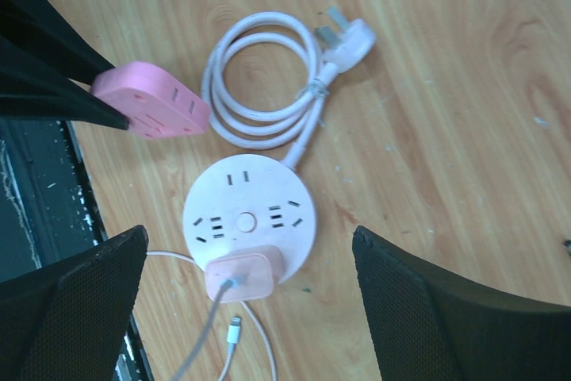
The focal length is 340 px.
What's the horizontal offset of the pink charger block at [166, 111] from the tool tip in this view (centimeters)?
left 4.7 cm
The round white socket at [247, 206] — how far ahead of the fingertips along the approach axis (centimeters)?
7.0 cm
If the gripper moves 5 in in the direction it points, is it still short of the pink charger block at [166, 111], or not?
no
